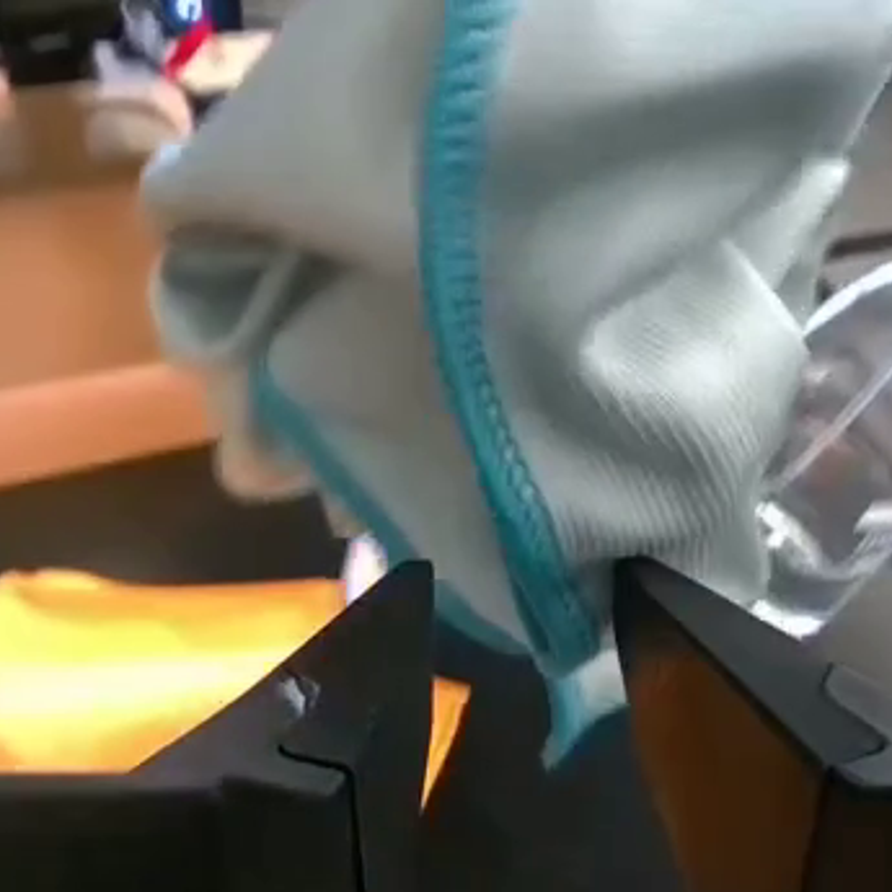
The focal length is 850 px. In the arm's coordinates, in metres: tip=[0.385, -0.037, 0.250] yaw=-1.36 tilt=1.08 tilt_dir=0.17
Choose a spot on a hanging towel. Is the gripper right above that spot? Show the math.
Hanging towel: pixel (523, 285)
Where the gripper would land: (550, 607)
Error right in the picture ≈ -0.006 m
Error up in the picture ≈ 0.025 m
Picture right, in the arm's axes = (cos(yaw), sin(yaw)) = (cos(-1.36), sin(-1.36)) = (0.209, -0.978)
Picture up, in the arm's axes = (-sin(yaw), cos(yaw)) = (0.978, 0.209)
Move = error right × picture right + error up × picture up = -0.006 × (0.209, -0.978) + 0.025 × (0.978, 0.209) = (0.023, 0.011) m
Goal = tip + move = (0.385, -0.037) + (0.023, 0.011) = (0.408, -0.026) m
Length of the move = √(0.023² + 0.011²) = 0.025 m
Lined up (within 0.02 m)? 0.025 ≥ 0.02, so no
